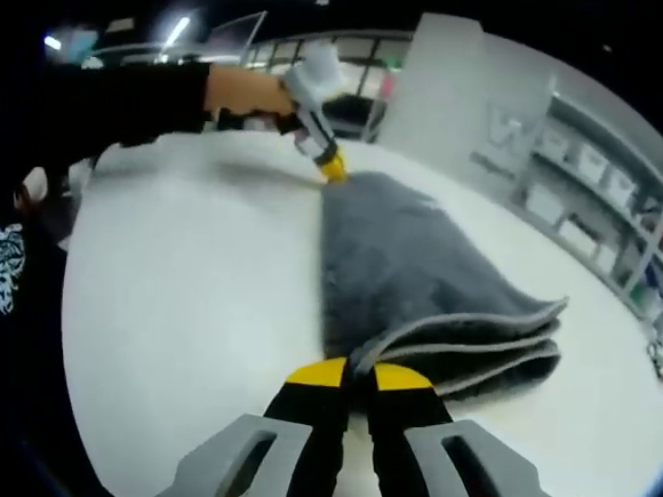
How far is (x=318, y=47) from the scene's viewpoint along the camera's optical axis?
199mm

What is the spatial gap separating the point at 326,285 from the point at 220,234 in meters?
0.100

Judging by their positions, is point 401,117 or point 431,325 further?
point 401,117

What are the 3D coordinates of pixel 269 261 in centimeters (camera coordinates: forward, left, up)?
(17.8, 4.7, -0.9)

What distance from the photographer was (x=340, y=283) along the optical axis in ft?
0.546

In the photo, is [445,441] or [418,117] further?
[418,117]

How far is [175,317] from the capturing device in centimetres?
11.5

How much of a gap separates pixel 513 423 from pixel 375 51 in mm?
4306

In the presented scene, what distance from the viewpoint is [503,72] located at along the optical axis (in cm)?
156.4

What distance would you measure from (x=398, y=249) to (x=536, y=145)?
87.26 inches

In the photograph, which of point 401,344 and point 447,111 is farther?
point 447,111

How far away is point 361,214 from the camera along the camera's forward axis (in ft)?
0.801

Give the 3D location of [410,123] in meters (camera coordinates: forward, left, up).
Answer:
(2.406, -0.882, 1.440)

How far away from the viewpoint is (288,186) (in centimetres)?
31.6

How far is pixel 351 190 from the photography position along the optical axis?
306mm

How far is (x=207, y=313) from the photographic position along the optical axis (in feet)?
0.409

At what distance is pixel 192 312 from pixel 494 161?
2776 millimetres
